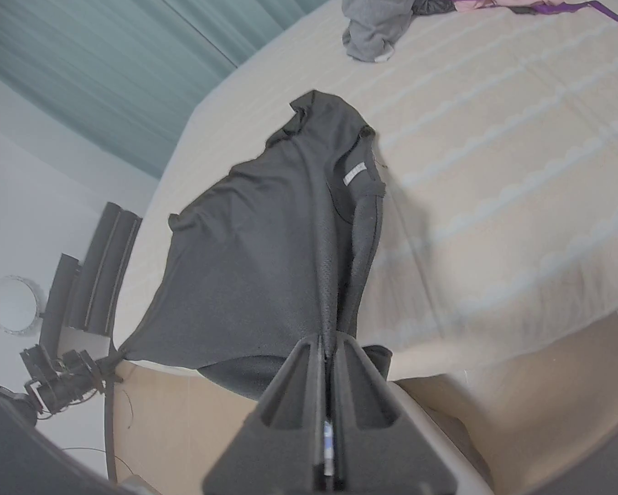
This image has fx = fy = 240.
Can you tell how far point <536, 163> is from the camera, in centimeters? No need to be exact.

Close to 16 centimeters.

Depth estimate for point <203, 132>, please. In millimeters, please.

Close to 865 millimeters.

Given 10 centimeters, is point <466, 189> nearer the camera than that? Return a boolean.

False

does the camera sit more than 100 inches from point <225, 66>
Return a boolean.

False

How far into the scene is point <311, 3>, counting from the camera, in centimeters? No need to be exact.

97 centimeters from the camera.

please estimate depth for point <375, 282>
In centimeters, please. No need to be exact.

About 24 centimeters from the camera.

